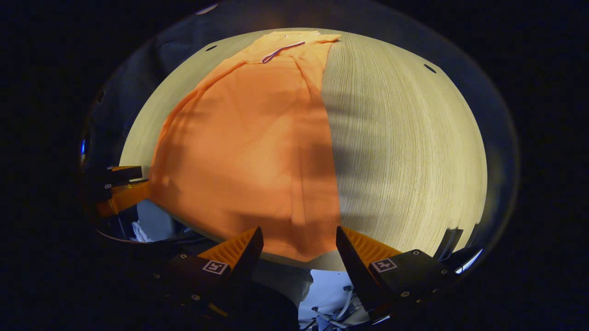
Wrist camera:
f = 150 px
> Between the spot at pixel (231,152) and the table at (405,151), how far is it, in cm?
23.7 cm
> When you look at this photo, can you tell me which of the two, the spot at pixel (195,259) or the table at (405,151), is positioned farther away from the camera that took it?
the table at (405,151)
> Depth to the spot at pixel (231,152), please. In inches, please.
7.1 in
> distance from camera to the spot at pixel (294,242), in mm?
153 mm
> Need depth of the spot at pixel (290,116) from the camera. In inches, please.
7.2 in
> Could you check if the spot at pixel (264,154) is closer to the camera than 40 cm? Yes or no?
yes
